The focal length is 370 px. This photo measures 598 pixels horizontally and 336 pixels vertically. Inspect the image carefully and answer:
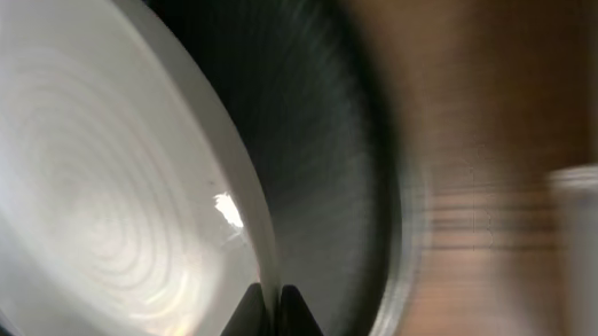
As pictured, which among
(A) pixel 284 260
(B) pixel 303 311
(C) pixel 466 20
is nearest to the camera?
(B) pixel 303 311

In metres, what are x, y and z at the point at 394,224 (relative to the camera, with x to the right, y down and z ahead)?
(0.042, 0.025, 0.167)

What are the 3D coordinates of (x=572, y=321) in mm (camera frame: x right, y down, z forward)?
(120, 68, 172)

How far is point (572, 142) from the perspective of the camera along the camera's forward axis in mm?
143

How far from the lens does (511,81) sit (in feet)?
0.454

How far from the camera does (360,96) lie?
0.486 ft

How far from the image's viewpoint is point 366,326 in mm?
196

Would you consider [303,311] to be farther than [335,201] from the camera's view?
No

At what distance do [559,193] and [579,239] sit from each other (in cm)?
2.2

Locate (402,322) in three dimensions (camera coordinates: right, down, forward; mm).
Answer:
(52, 78, 191)

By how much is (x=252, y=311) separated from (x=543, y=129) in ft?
0.418

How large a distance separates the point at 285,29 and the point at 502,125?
8.9cm

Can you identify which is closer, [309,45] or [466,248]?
[309,45]

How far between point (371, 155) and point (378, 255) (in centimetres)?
5.0

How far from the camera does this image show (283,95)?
0.503 ft

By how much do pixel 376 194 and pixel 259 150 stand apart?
54 millimetres

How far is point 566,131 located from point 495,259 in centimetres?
6.0

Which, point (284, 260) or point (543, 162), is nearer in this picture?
point (543, 162)

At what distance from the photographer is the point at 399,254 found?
17.4 centimetres

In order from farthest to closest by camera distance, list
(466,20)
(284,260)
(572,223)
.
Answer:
(284,260) > (572,223) > (466,20)

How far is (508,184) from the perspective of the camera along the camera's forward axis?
15.3 cm

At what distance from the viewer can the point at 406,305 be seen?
187 millimetres

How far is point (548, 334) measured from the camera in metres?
0.177
